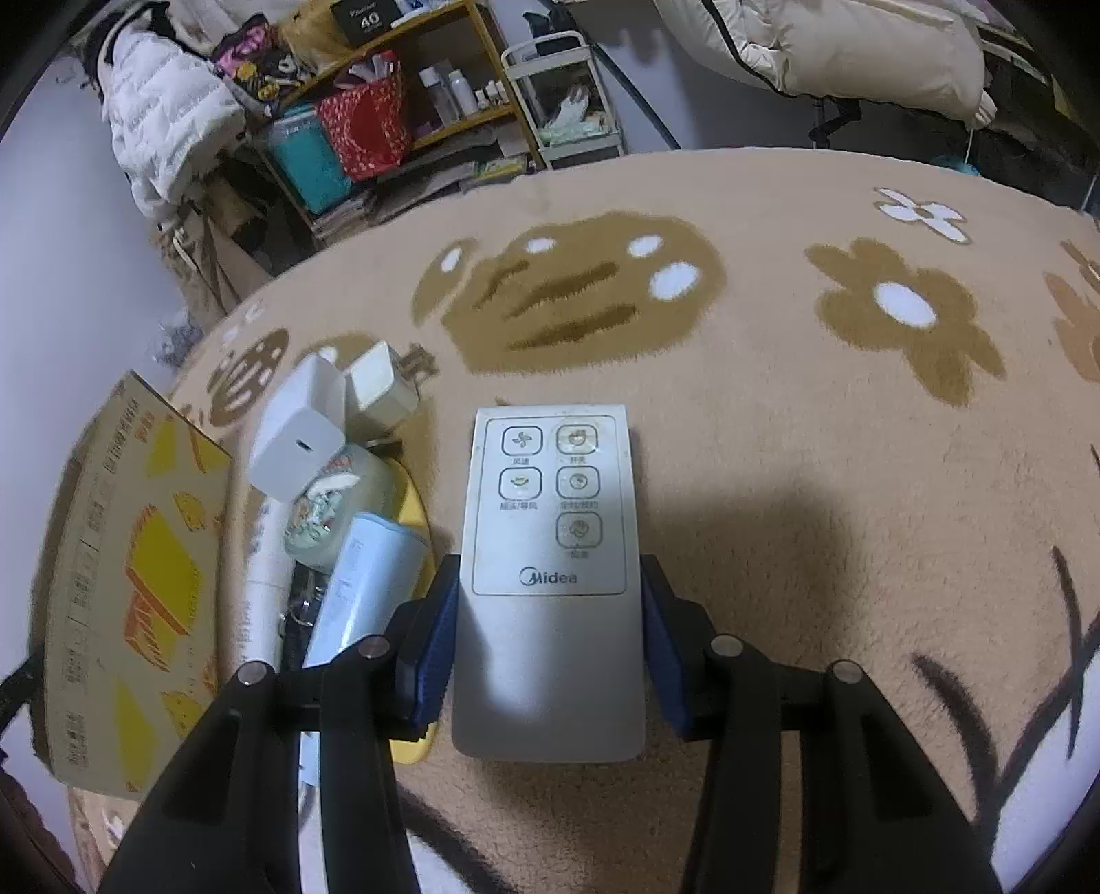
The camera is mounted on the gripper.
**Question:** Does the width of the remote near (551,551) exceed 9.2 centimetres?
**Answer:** No

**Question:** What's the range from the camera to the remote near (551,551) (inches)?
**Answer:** 4.3 inches

